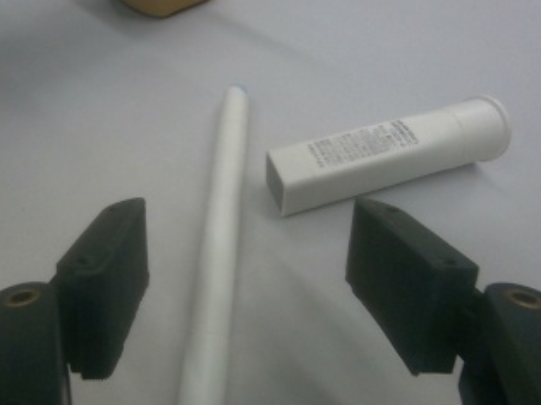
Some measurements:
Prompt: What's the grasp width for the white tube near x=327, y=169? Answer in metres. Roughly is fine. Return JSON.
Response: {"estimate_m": 0.02}

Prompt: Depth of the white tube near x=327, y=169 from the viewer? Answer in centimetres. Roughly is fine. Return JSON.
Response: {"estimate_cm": 13}

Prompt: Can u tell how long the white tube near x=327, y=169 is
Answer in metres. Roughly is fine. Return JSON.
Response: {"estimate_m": 0.09}

